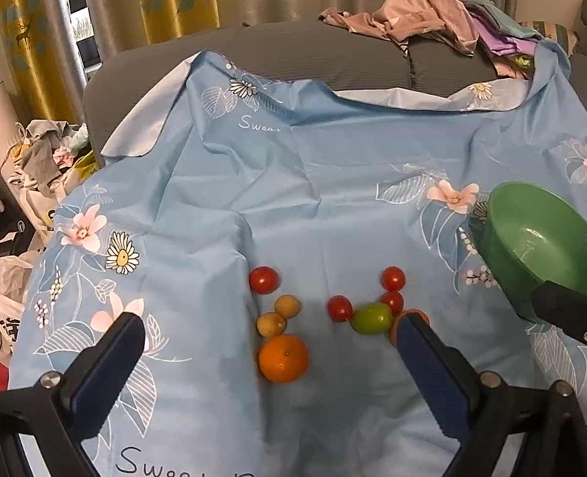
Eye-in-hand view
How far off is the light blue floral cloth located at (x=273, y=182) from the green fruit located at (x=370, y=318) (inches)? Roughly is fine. 9 inches
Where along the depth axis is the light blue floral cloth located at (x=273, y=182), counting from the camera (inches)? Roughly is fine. 17 inches
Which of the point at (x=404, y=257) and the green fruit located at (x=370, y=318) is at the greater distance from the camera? the point at (x=404, y=257)
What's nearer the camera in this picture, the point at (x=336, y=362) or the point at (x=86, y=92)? the point at (x=336, y=362)
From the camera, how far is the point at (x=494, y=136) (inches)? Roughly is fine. 21 inches
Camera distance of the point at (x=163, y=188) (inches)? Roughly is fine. 18 inches
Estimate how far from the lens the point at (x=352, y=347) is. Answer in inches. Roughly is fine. 11 inches
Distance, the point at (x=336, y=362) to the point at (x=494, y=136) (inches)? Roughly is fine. 23 inches
